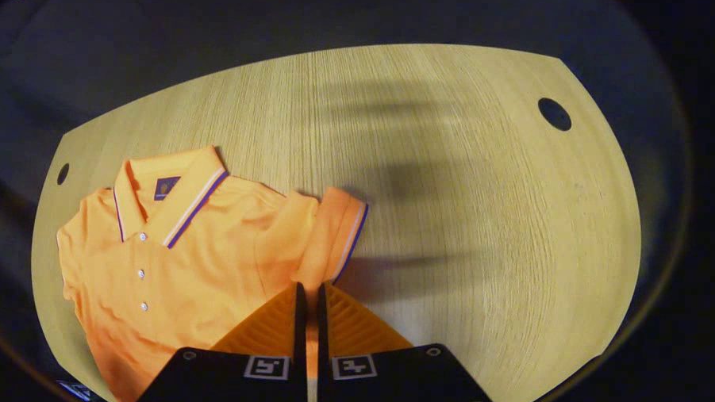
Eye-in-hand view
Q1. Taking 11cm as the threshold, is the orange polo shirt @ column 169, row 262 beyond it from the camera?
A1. yes

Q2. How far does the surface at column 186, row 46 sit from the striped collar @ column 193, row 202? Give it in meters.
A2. Roughly 0.228m in a straight line.

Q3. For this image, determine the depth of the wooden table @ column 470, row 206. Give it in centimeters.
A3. The wooden table @ column 470, row 206 sits about 20.1cm away.

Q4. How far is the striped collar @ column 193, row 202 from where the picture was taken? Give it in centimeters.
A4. Close to 19.9cm.

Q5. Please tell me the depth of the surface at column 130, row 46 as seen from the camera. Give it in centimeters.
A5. 16.2cm, roughly.

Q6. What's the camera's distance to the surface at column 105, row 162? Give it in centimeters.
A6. The camera is 23.7cm from the surface at column 105, row 162.

